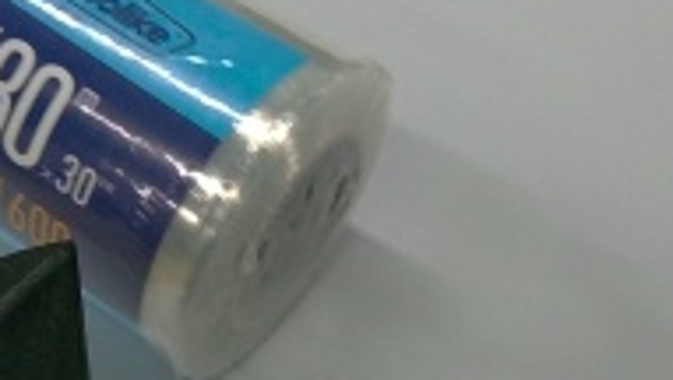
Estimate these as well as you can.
- am i right that the point at 304,19 is further from camera than the point at 421,170
- yes
- What depth would a depth sensor at the camera report for the point at 114,248?
- 11.0cm
- Of the point at 251,128 and the point at 657,230, which one is farther from the camera?
- the point at 657,230
- Tell me the distance from the camera to the point at 297,86.
- 11.1cm
- how far away is the point at 202,68 from the camera in this shot
- 11.1cm
